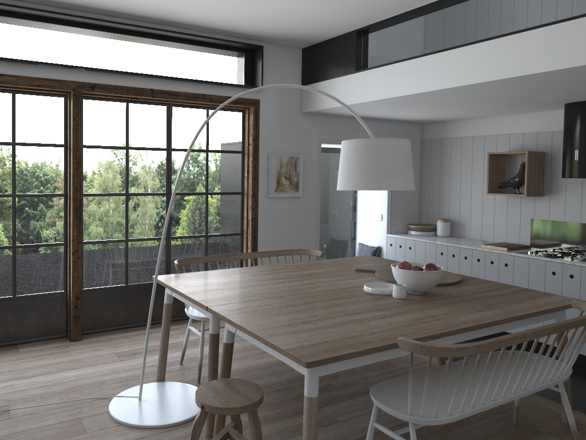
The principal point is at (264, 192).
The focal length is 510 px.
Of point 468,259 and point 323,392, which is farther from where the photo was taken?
point 468,259

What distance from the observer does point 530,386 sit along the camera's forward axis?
2.47m

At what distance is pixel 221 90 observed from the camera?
16.5 ft

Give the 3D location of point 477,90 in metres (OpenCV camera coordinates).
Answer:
(1.67, -0.80, 3.97)

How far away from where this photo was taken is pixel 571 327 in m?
2.40

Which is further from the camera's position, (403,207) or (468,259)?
(403,207)

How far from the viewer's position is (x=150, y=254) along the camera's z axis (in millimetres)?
4880

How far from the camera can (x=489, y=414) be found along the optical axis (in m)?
3.15

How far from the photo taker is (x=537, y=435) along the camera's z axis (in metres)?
2.90

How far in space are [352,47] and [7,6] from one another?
9.77 ft

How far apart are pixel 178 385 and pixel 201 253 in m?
1.80

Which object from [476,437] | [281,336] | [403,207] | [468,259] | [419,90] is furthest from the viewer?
[403,207]

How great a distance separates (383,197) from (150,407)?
13.3 ft

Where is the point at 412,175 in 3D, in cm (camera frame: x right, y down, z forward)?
(84, -10, 286)

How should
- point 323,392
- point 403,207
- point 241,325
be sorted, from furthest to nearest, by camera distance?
point 403,207 → point 323,392 → point 241,325

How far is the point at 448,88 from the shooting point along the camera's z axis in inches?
153

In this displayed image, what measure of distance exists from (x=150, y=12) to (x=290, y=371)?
316 centimetres

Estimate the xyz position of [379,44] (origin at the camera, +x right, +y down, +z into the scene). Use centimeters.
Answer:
(105, -134, 460)

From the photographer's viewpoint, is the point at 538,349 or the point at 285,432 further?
the point at 538,349

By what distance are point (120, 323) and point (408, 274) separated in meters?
2.90

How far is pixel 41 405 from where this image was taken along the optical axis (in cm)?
319

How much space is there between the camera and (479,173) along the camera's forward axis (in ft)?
19.0

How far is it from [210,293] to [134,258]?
194 centimetres
